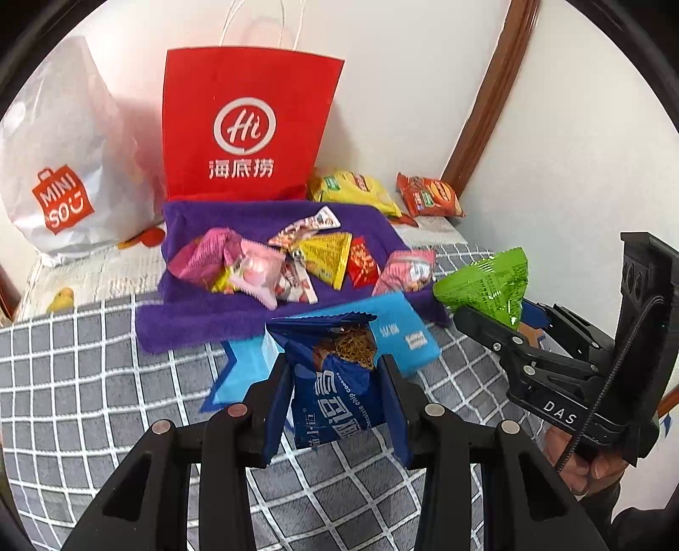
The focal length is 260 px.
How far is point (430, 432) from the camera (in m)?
0.068
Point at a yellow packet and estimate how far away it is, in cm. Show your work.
Pixel: (324, 255)
Endpoints: (290, 251), (347, 262)
Apparent size = √((347 - 290)² + (262 - 251)²) = 58 px
Real size ≈ 7.4 cm
Depth = focal length × real size / apparent size = 260 × 7.4 / 58 = 33.2 cm
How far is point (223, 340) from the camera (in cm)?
24.5
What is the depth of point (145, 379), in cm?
19.7
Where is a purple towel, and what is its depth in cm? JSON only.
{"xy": [192, 316], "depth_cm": 22.1}
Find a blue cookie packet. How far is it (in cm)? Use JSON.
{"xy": [335, 402], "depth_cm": 10.4}
